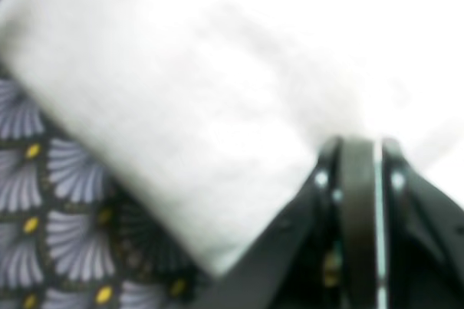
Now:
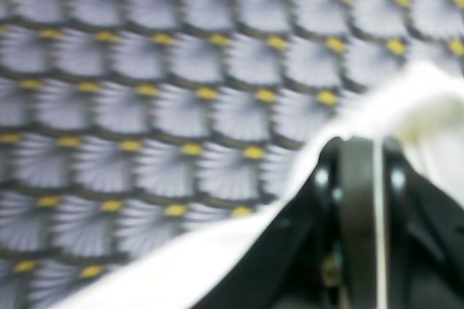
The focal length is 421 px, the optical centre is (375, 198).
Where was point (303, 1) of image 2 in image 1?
out of view
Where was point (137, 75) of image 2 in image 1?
out of view
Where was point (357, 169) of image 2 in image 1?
moved
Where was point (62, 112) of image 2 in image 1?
out of view
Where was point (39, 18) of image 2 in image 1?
out of view
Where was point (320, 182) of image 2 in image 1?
on the gripper
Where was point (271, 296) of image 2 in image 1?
on the gripper
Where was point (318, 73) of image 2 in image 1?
out of view
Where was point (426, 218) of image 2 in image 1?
on the gripper
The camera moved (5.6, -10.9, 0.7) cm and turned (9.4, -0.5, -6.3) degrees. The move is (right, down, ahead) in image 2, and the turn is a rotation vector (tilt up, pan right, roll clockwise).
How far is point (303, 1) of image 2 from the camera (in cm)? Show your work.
Same point in image 1: out of view, so can't triangulate
Depth ≈ 20.6 cm
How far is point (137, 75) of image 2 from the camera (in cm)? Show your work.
Same point in image 1: out of view, so can't triangulate
Depth ≈ 19.6 cm
